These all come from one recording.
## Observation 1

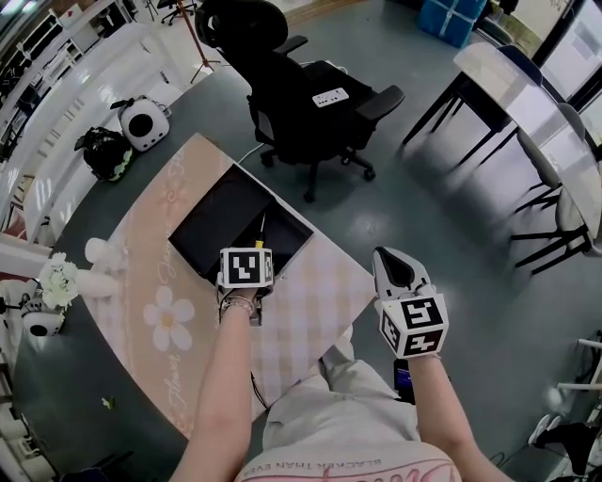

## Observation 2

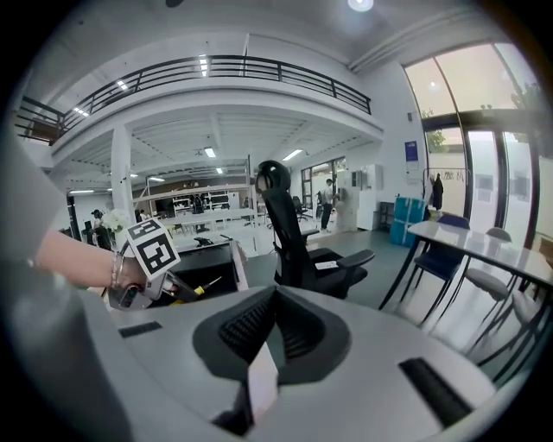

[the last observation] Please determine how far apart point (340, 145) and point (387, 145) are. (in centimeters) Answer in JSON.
{"value_cm": 168}
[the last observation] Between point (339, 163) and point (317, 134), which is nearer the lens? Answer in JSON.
{"value": "point (317, 134)"}
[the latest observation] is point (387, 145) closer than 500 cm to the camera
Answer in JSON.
{"value": true}
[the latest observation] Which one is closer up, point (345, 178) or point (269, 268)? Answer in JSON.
{"value": "point (269, 268)"}
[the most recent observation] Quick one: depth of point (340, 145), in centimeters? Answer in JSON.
{"value_cm": 388}
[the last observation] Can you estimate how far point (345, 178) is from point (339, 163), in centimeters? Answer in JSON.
{"value_cm": 125}
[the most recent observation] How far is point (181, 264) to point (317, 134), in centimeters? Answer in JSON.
{"value_cm": 412}
